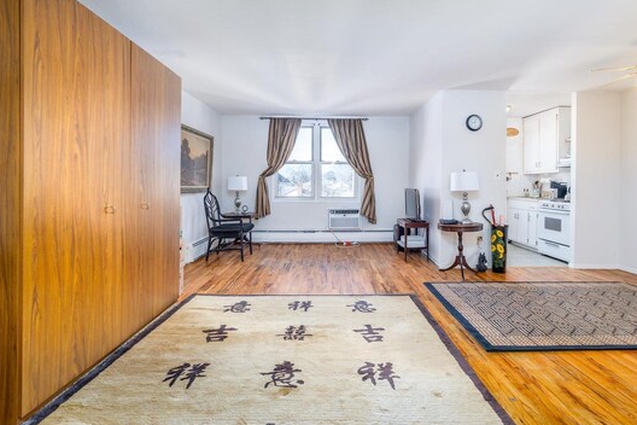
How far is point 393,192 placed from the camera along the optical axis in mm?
6280

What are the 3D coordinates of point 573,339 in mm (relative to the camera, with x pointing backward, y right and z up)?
(-2351, 1961, -967)

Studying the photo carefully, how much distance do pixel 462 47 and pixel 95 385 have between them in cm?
379

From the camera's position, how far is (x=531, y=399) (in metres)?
1.75

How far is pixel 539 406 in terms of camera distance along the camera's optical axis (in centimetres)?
169

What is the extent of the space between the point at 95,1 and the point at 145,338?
8.21ft

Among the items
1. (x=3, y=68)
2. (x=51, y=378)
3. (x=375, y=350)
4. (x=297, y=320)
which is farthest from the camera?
(x=297, y=320)

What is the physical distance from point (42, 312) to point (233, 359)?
3.54ft

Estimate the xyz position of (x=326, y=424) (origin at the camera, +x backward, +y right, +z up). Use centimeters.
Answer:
(-158, 4, -102)

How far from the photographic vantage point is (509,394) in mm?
1785

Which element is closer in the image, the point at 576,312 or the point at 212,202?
the point at 576,312

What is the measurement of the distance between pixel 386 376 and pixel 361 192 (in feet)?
15.2

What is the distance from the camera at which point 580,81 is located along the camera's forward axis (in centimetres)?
371

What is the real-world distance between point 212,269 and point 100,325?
2.35 m

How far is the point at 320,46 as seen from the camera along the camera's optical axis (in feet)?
9.37

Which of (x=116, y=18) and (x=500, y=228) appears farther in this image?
(x=500, y=228)

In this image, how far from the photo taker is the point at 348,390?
182cm

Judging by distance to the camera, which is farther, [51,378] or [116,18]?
[116,18]

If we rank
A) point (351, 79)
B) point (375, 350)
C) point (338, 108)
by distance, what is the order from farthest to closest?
point (338, 108) > point (351, 79) > point (375, 350)

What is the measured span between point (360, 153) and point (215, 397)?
198 inches

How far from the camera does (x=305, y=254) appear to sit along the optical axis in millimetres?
5423

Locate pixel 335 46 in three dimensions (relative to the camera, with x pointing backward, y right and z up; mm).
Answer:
(-2845, 172, 1576)

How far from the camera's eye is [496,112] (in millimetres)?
4198
